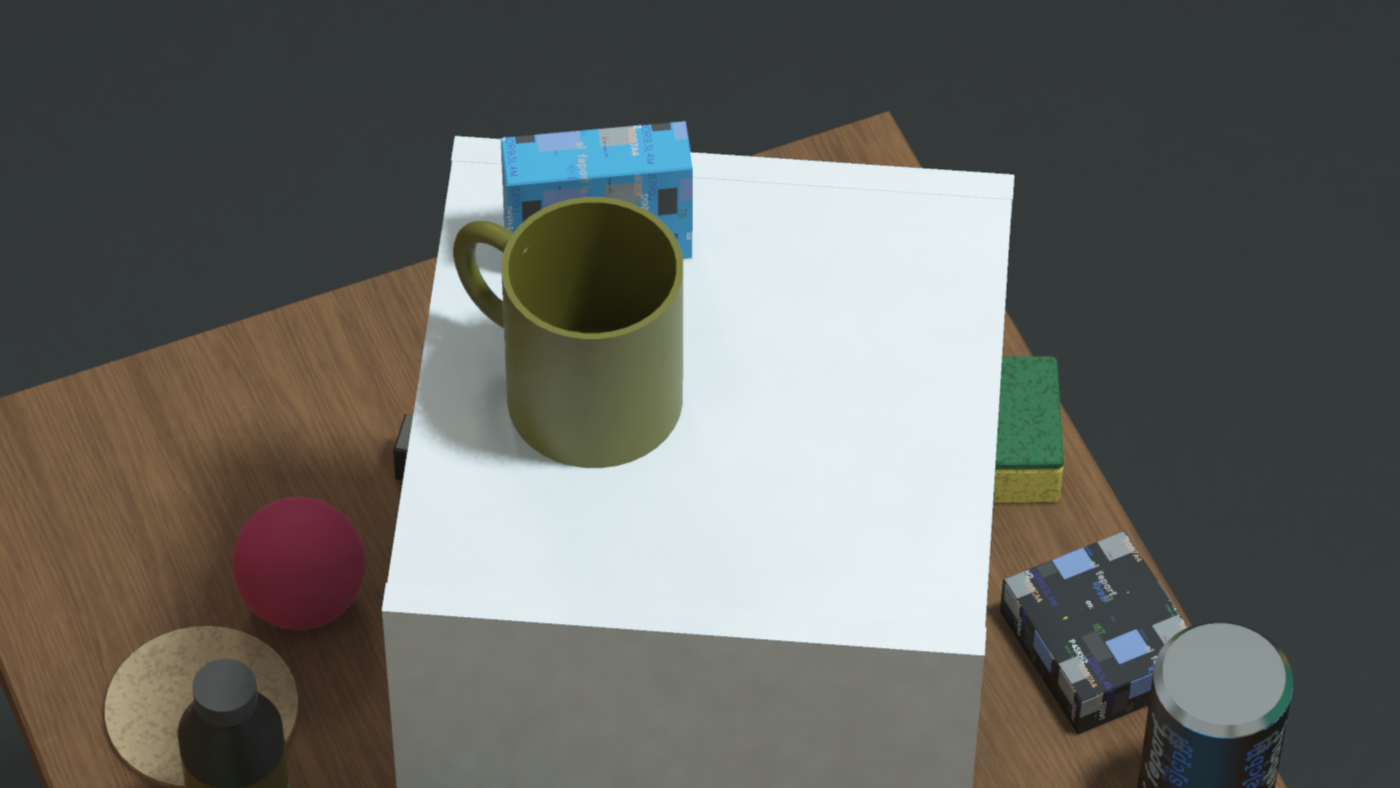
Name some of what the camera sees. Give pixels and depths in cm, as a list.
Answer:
- ball (298, 563): 239.6 cm
- bottle (231, 732): 227.8 cm

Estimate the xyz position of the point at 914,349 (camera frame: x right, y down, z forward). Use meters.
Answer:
(0.097, -0.020, 2.180)

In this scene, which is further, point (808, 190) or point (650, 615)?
point (808, 190)

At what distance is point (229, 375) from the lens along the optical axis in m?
2.544

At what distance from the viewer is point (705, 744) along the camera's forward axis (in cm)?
215.3

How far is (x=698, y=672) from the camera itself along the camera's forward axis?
6.915 feet

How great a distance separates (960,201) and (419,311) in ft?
1.425

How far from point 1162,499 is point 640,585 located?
4.137 feet

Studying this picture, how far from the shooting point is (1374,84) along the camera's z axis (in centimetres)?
354.3

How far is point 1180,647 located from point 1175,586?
981 mm

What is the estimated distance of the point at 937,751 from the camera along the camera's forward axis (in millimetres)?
2141

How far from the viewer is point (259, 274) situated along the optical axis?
343.0cm

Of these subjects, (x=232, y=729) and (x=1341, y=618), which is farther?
(x=1341, y=618)

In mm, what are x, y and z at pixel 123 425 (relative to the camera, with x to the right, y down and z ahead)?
(-300, 16, 2523)

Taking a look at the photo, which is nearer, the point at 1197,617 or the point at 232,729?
the point at 232,729

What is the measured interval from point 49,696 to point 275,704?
0.114 m

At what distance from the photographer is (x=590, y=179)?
7.076 ft

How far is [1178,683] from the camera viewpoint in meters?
2.281
